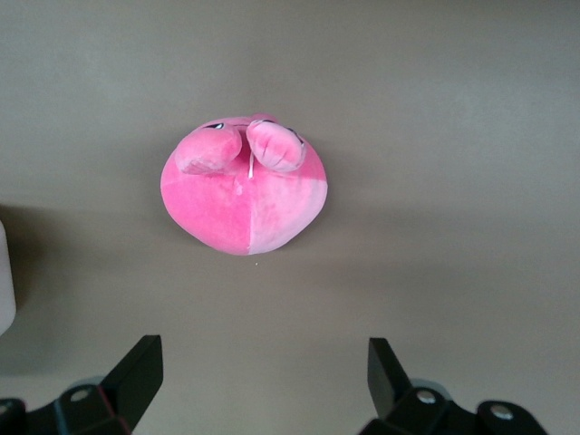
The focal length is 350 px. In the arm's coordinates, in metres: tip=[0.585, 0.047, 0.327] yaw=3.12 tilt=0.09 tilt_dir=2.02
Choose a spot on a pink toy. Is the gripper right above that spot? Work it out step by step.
Pink toy: pixel (245, 185)
Where the gripper would land: (271, 236)
Error right in the image: about -0.023 m
Error up in the image: about 0.057 m
Image right, in the arm's axes = (cos(yaw), sin(yaw)) = (cos(3.12), sin(3.12)) = (-1.000, 0.022)
Image up, in the arm's axes = (-sin(yaw), cos(yaw)) = (-0.022, -1.000)
Move = error right * image right + error up * image up = -0.023 * (-1.000, 0.022) + 0.057 * (-0.022, -1.000) = (0.022, -0.058) m
New position = tip + move = (0.585, 0.047) + (0.022, -0.058) = (0.607, -0.011) m
Length of the move = sqrt(0.022^2 + (-0.058)^2) = 0.062 m
Lined up (within 0.02 m)? 0.062 >= 0.02, so no
